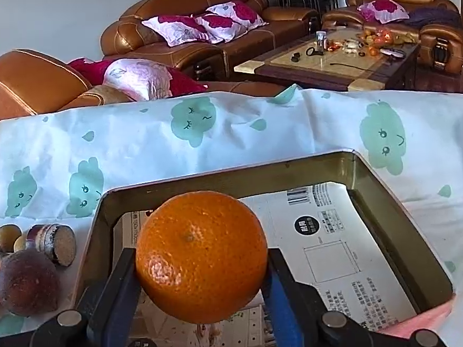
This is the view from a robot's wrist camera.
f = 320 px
Query: What's the orange located at 202,248's width (inches)?
Result: 1.7 inches.
Query: Please identify which of the orange located at 202,248 and the pink tin box is nearest the camera.
Result: The orange.
Query: Give me the direct distance from the pink tin box located at 419,270 to the orange located at 202,248. Give it in inches.
Result: 5.7 inches.
